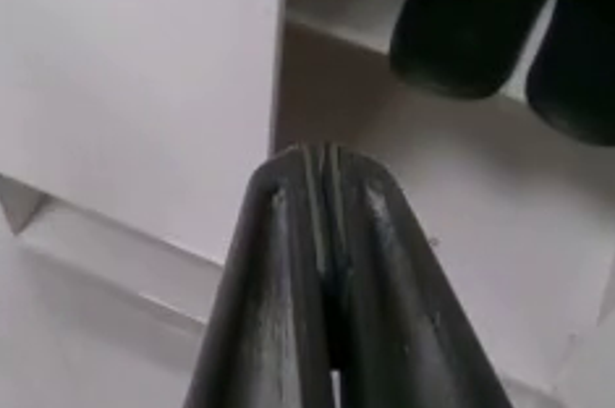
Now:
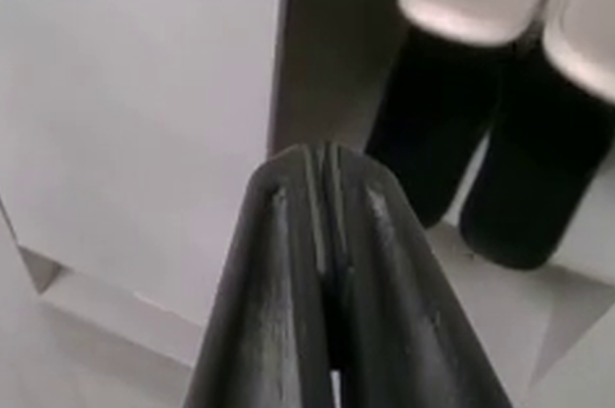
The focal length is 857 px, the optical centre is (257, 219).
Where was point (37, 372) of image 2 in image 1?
[9, 327]
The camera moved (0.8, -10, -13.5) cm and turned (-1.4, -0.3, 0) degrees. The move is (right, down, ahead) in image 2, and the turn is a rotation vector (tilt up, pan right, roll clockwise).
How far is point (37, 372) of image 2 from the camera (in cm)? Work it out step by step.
In image 1: (9, 327)
Lens distortion: small
With the camera's turn undone = (9, 327) rotated by (1.4, 0.3, 0) degrees = (15, 306)
Disparity in y = 306 - 372 = -66 px
Pixels from centre = 306 - 219 = 87 px
Depth = (focal length × move down - pixels from centre × move ahead) / disparity = (857 × (-10) - 87 × (-13.5)) / (-66) = (-8570 - (-1174.5)) / (-66) = -7395.5 / (-66) = 112.1 cm
